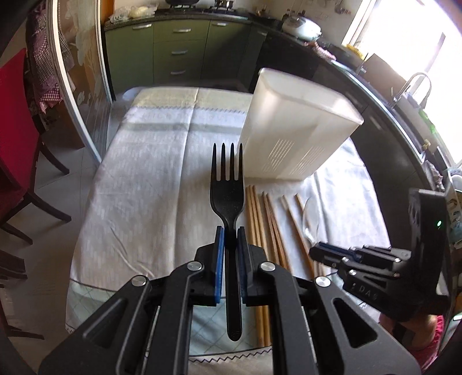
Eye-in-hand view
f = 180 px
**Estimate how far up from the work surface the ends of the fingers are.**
about 104 mm

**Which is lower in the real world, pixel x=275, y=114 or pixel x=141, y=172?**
pixel x=141, y=172

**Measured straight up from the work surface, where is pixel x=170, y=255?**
about 0 mm

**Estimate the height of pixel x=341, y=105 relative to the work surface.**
about 148 mm

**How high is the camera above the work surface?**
about 233 mm

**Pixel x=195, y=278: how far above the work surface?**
about 148 mm

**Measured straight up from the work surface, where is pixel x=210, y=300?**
about 153 mm

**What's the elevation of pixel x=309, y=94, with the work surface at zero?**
about 142 mm

